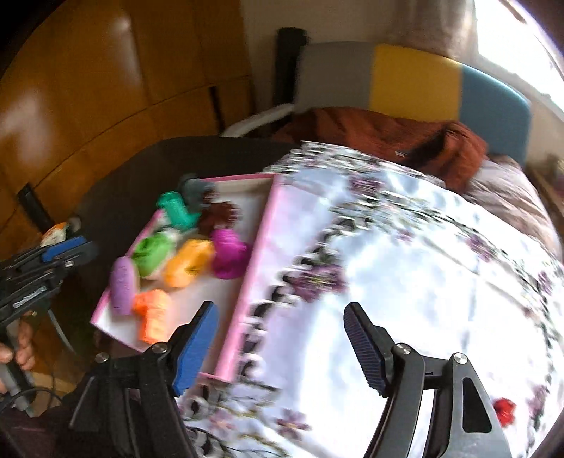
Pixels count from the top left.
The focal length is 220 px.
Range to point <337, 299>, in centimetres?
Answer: 21.2 centimetres
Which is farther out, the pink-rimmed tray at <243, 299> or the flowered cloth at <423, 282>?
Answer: The flowered cloth
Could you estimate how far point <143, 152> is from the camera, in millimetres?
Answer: 697 millimetres
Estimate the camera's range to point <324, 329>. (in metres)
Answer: 0.192 metres
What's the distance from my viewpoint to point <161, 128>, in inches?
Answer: 33.5 inches
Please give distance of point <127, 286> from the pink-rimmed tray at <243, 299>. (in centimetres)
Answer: 14.8 centimetres
